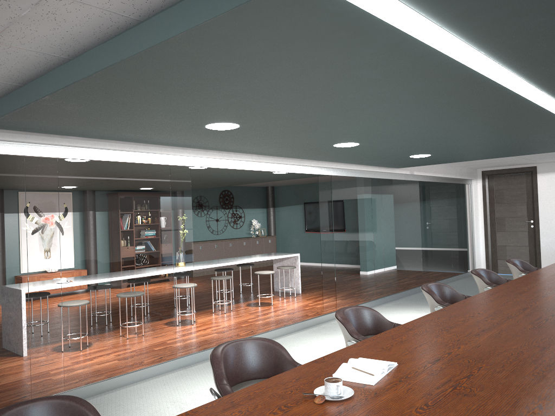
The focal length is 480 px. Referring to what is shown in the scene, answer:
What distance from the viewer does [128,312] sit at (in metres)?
4.07

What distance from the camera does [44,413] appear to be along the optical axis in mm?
1658

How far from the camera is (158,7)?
6.09ft

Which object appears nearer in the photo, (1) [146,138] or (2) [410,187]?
(1) [146,138]

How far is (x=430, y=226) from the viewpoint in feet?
27.8

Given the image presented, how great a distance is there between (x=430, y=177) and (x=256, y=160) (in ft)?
14.6

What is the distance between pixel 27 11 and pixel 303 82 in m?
1.23

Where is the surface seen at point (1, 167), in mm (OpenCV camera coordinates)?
(-1945, -285, 3392)

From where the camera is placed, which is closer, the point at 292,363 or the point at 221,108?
the point at 292,363

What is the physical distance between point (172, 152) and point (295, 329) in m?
2.59

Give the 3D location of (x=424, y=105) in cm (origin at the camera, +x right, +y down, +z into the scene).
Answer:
(93, -65, 304)

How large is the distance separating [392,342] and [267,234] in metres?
11.5

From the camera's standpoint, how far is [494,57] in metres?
2.12

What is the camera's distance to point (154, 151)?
4.22 meters

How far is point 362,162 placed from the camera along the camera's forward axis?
6376 millimetres

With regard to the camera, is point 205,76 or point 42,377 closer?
point 205,76

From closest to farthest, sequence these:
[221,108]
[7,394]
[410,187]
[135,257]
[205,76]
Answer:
1. [205,76]
2. [221,108]
3. [7,394]
4. [135,257]
5. [410,187]

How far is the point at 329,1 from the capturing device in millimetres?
1501

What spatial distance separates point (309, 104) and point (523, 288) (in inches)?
94.6

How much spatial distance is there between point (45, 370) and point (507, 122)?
157 inches

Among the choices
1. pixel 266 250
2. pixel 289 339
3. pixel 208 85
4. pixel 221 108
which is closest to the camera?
pixel 208 85

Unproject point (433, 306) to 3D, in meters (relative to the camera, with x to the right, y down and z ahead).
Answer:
(1.23, 0.77, 3.78)

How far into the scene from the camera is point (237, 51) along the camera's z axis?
75.8 inches
